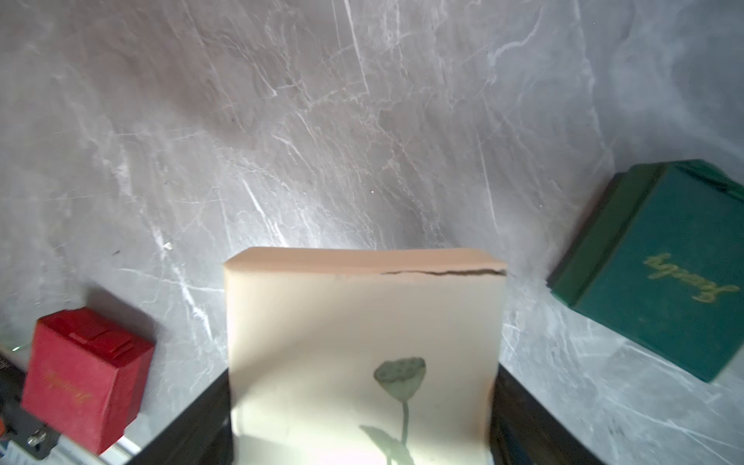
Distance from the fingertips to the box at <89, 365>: 254 millimeters.
